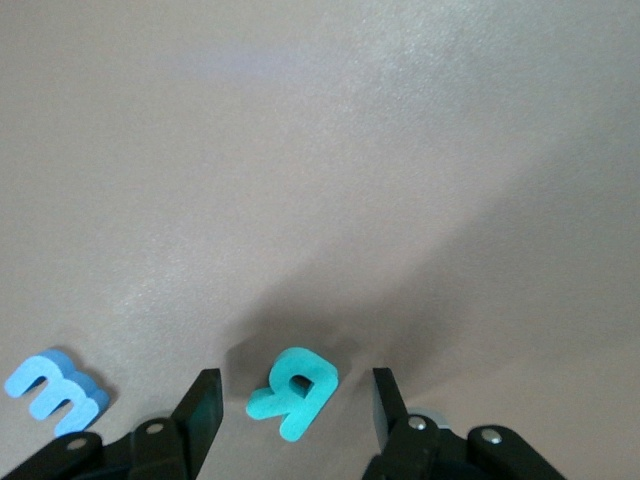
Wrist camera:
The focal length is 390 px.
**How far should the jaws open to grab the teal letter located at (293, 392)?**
2.5 cm

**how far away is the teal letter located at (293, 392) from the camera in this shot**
15.2 cm

